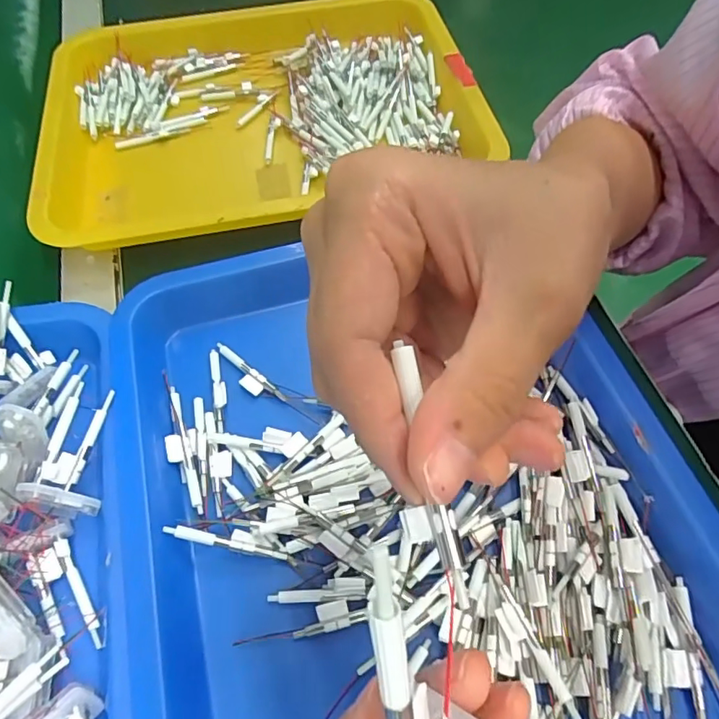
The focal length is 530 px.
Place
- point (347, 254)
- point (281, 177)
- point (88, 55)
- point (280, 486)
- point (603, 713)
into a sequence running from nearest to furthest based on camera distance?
point (347, 254) → point (603, 713) → point (280, 486) → point (281, 177) → point (88, 55)

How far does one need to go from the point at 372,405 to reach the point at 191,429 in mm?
203

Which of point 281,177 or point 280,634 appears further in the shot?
point 281,177

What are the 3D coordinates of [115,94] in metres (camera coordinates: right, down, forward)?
(-0.200, -0.217, 0.434)

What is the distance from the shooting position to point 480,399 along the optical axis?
0.367ft

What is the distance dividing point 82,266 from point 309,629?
28.3 cm

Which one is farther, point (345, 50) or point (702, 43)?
point (345, 50)

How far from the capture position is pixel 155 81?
0.45 meters

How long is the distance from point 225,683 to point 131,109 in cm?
42.1

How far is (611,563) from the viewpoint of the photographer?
25.0 cm

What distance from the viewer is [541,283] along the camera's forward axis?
12.1 cm

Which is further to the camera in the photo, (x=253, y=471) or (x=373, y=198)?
(x=253, y=471)

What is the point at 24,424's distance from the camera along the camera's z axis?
0.24m

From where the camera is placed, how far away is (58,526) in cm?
25.5

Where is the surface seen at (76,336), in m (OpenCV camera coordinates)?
(-0.166, -0.013, 0.306)

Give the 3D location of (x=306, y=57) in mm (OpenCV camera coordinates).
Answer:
(-46, -259, 462)

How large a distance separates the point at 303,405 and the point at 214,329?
81 mm

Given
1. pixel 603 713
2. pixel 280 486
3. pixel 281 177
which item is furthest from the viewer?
pixel 281 177

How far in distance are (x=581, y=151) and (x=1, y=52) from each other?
1.07m

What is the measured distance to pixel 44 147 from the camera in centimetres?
39.1

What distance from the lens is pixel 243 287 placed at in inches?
13.09

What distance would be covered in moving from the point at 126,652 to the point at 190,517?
0.222 ft

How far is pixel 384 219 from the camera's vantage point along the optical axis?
0.12 meters
